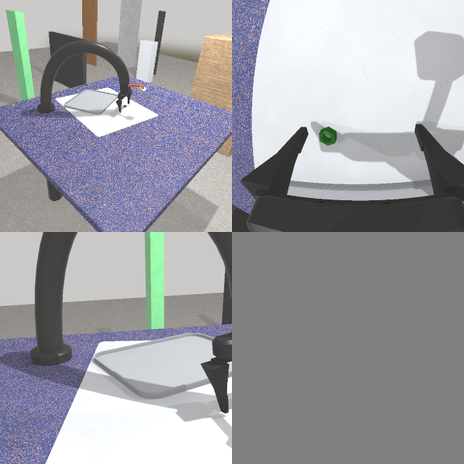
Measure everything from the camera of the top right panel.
[INFO] distance to the nut at (327, 139) minus distance to the surface at (311, 55): 3.8 cm
[INFO] distance to the surface at (350, 144) minus distance to the surface at (303, 26): 5.1 cm
[INFO] the surface at (253, 88) camera depth: 16.5 cm
